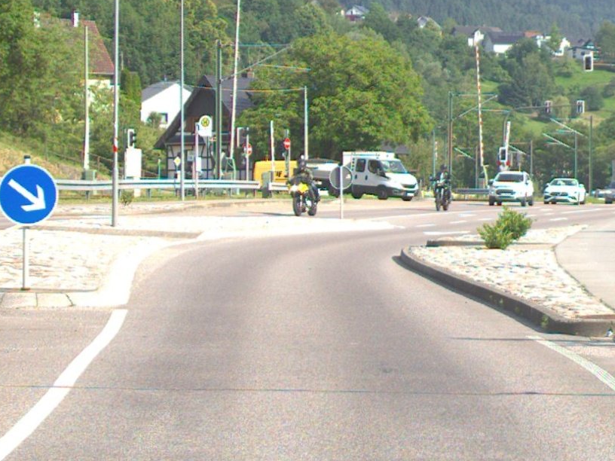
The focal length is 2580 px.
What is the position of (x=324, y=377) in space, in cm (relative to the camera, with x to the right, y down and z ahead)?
(11, 100, 1774)

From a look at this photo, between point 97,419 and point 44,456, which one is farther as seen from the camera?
point 97,419

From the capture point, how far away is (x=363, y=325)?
2370 cm

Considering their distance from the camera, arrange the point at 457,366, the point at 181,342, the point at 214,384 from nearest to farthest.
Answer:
1. the point at 214,384
2. the point at 457,366
3. the point at 181,342

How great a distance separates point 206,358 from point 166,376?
1310mm

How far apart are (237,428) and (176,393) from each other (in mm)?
2133

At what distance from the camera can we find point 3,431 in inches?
556

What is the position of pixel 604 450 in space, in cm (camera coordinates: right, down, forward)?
(157, 116, 1365)

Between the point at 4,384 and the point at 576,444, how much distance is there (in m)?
4.40

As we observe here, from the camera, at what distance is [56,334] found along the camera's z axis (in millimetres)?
21147

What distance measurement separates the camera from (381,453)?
13.4 meters

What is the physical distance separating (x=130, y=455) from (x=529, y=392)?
4.74 meters

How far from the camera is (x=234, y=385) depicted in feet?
56.1

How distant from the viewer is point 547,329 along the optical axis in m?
23.6

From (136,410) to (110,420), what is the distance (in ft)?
1.63

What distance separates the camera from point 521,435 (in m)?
14.4

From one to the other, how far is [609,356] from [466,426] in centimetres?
530

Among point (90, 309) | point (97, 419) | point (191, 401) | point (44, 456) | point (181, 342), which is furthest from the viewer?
point (90, 309)

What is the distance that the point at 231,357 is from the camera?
62.8 ft

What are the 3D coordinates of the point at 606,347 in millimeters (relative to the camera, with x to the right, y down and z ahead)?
(2435, 950, 21014)

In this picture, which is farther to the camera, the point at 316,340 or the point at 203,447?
the point at 316,340

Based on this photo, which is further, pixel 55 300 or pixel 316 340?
pixel 55 300

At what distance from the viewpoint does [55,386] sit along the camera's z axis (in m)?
16.9
